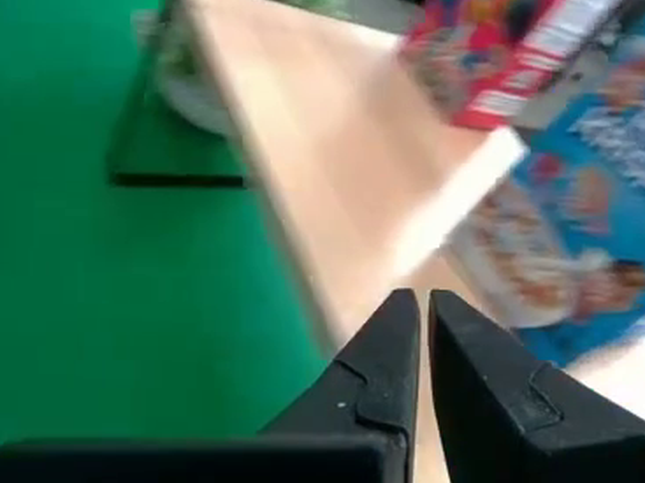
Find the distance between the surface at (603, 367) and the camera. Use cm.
It's 23.7 cm away.
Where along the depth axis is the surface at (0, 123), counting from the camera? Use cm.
Around 36.8 cm.
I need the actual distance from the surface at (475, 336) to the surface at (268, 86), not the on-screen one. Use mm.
approx 199 mm
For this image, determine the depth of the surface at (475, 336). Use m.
Maybe 0.082 m.
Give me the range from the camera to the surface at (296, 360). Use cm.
I'd estimate 35.5 cm.
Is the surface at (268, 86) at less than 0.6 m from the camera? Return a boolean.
True
